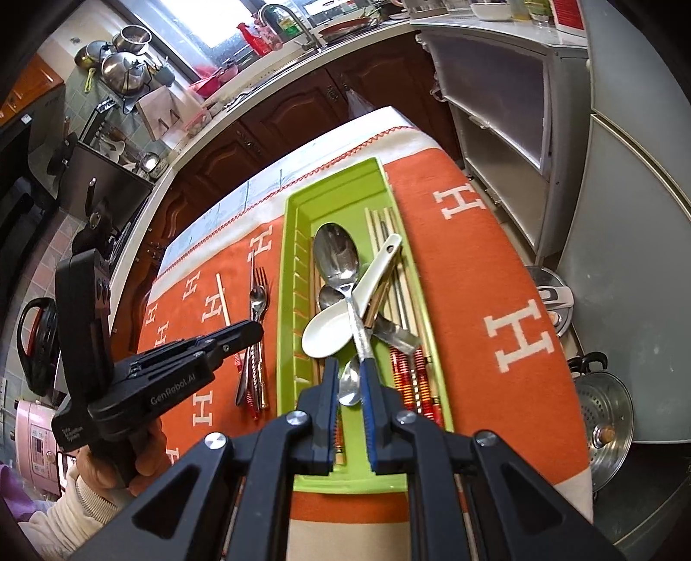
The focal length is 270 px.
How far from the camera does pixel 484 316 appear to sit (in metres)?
0.18

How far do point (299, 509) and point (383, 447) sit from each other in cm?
18.1

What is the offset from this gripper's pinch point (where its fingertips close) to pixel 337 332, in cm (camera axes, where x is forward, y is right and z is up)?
(8.8, -0.9, 0.7)

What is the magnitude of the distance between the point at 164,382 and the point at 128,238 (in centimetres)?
83.1

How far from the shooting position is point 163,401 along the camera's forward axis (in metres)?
0.11

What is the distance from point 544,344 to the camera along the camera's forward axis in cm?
15.1

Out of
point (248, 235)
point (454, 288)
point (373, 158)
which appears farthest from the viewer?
point (248, 235)

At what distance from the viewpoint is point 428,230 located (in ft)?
0.79

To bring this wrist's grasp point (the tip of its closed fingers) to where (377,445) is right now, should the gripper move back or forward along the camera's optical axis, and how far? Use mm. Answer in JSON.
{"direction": "back", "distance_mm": 57}

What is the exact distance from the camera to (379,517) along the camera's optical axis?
0.15 m

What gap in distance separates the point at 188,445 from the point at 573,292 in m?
0.91

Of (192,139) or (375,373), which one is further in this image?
(192,139)

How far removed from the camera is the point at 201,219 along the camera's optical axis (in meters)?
0.56

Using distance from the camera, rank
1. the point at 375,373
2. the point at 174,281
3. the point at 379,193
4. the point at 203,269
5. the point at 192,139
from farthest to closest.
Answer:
the point at 192,139, the point at 174,281, the point at 203,269, the point at 379,193, the point at 375,373

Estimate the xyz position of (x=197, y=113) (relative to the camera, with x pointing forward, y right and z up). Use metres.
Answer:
(0.999, -0.804, 0.989)

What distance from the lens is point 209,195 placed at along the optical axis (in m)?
0.99

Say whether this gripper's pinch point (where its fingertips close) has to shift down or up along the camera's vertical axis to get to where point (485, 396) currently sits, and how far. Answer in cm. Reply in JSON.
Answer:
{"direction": "down", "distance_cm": 3.3}

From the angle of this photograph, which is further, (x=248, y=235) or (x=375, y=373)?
(x=248, y=235)

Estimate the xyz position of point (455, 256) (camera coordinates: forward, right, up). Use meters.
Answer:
(0.216, 0.096, 0.035)

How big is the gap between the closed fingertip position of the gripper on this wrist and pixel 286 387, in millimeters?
81

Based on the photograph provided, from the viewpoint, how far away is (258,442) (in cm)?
6.8

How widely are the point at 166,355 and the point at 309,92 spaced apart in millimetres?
947

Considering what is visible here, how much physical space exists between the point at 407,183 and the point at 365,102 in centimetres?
74.7

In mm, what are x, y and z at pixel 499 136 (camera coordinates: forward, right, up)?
(526, 409, 433)

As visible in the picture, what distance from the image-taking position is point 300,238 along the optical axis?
0.930 feet

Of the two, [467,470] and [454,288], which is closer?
[467,470]

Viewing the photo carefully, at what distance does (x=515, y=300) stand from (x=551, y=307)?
58.0cm
